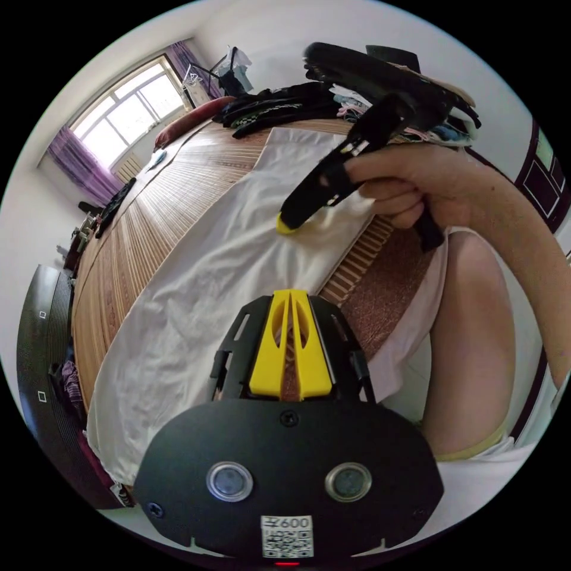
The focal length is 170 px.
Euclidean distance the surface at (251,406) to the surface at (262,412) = 0.4 centimetres.
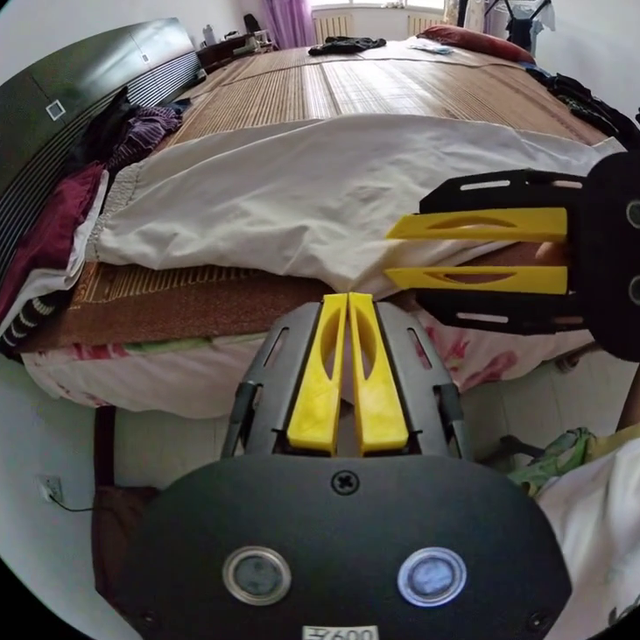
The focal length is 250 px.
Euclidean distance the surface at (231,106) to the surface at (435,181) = 99.4 centimetres.
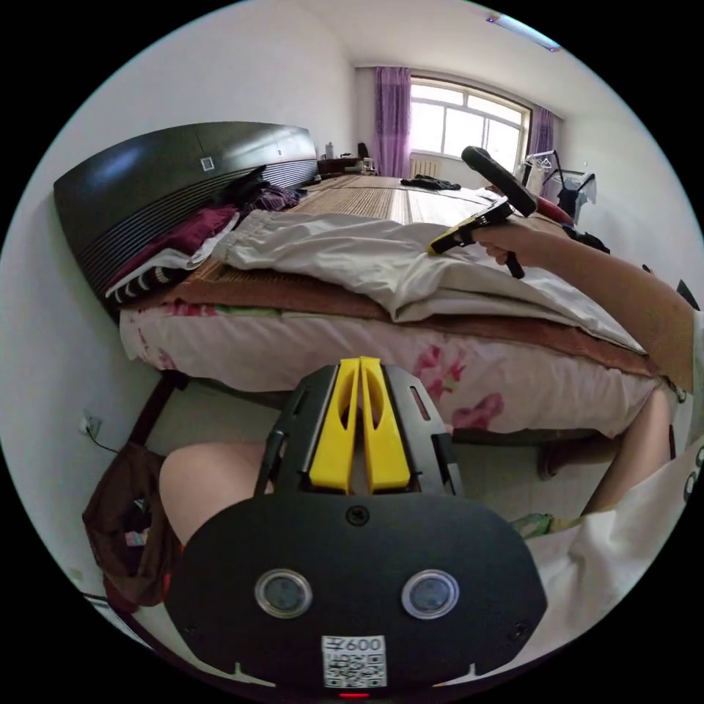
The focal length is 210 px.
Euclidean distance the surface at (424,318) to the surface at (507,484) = 118.1 centimetres.
